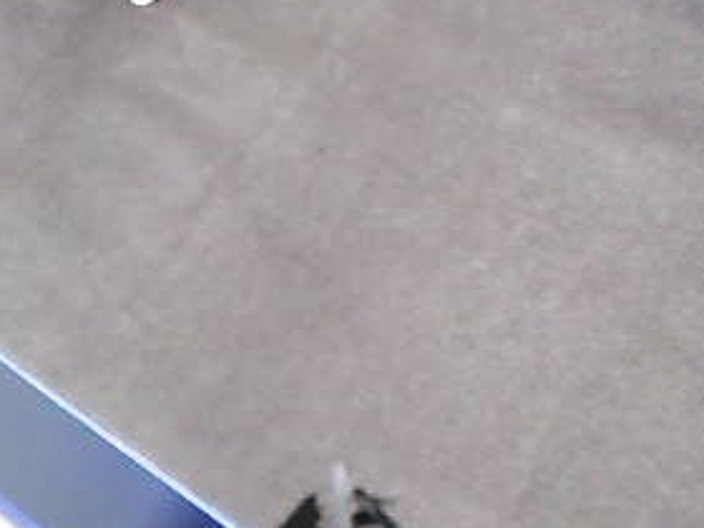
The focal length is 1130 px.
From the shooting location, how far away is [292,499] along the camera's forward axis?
0.353 m

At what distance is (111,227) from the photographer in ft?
1.337

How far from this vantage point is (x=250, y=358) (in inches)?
14.72

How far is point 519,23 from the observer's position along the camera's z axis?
38.4cm

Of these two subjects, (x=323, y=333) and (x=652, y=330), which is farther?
(x=323, y=333)

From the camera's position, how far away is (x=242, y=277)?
385 mm

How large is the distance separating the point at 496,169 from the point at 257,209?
83mm

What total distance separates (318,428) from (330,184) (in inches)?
3.32

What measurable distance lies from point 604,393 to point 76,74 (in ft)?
0.767

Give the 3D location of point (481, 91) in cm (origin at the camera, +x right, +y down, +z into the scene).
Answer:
(4.3, -5.7, 38.1)

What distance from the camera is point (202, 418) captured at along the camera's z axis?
1.220 ft

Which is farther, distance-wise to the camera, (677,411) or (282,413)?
(282,413)

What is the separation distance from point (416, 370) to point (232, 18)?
0.508 feet

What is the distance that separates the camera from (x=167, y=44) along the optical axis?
16.81 inches

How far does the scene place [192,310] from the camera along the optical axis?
387 mm

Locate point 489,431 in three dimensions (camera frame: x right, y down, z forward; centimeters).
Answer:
(4.2, 5.1, 34.2)

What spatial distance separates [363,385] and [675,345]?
3.77 inches

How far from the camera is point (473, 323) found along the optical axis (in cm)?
35.5

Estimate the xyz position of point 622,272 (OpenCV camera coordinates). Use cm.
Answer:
(8.2, 0.3, 34.6)

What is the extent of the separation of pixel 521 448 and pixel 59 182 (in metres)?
0.200
